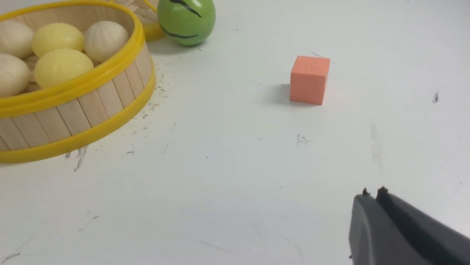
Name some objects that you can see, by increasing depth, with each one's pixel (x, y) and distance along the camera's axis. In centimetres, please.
1. yellow bamboo steamer basket: [77, 113], 30.7 cm
2. yellow bun: [57, 67], 32.5 cm
3. orange cube: [309, 74], 32.7 cm
4. yellow bun: [50, 37], 36.9 cm

